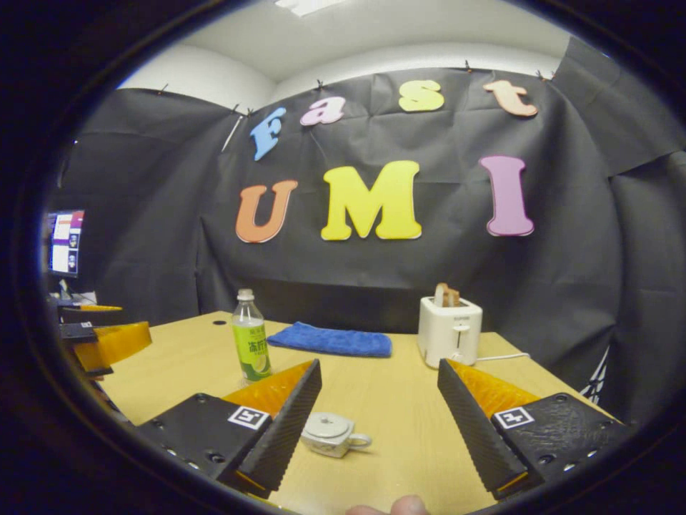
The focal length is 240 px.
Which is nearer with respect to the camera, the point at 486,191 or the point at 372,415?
the point at 372,415

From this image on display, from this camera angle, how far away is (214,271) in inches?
40.24

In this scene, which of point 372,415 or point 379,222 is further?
point 379,222

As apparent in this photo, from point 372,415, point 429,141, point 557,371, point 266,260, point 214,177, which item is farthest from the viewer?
point 214,177

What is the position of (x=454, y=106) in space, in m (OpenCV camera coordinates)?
(0.421, -0.727, 0.653)

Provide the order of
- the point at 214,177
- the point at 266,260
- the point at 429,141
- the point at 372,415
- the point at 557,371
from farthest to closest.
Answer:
the point at 214,177, the point at 266,260, the point at 429,141, the point at 557,371, the point at 372,415

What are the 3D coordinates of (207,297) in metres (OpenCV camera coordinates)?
(-0.717, 0.220, 1.012)

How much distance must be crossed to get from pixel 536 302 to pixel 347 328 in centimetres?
65.3

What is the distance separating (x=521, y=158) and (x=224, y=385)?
108.6 centimetres

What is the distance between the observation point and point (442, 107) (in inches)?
26.55

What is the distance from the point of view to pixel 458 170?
63.7 cm

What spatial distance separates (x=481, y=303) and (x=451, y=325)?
0.27 metres

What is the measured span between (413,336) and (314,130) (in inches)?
41.64

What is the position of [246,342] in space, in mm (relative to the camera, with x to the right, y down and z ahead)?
(-176, 165, 347)

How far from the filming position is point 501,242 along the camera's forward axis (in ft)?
1.82

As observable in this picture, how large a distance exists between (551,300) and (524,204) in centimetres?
36.1

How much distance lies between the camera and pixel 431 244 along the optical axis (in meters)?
0.66

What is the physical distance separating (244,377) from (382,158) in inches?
34.16

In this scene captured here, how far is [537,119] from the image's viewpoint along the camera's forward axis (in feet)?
1.50

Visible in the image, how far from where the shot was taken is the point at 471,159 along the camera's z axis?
614 millimetres

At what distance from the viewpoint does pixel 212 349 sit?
20.31 inches

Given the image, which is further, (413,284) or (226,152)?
(226,152)

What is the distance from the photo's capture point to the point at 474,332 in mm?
410
